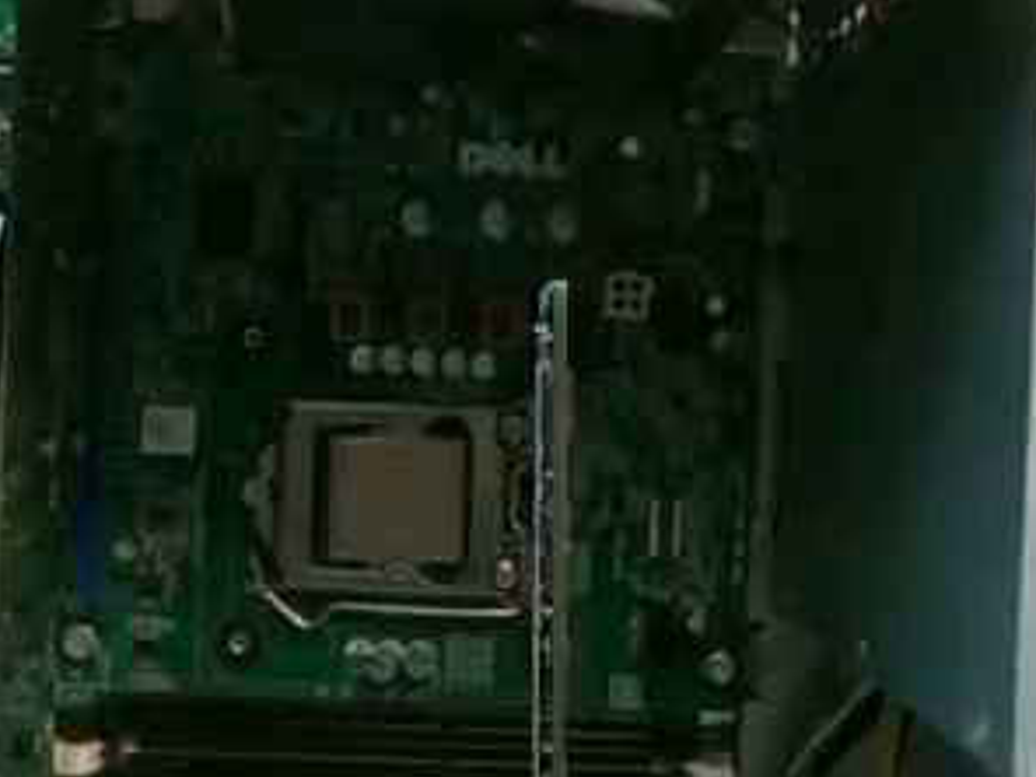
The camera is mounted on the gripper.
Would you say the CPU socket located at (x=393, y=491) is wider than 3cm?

yes

